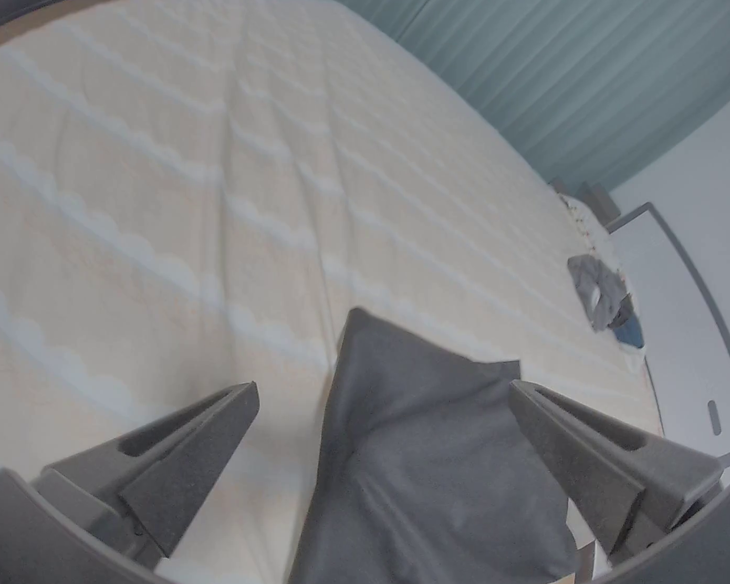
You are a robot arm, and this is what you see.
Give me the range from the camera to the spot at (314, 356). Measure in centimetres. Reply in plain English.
The spot at (314, 356) is at a depth of 17.7 cm.

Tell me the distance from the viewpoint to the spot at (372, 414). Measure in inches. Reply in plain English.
The spot at (372, 414) sits 6.6 in from the camera.

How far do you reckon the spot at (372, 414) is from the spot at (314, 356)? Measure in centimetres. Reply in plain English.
The spot at (314, 356) lies at a distance from the spot at (372, 414) of about 5.2 cm.

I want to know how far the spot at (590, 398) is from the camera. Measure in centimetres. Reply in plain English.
Measured from the camera, the spot at (590, 398) is 40.9 cm away.

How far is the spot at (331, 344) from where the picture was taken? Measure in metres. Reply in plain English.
The spot at (331, 344) appears at a camera distance of 0.187 m.

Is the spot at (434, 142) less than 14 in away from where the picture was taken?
no

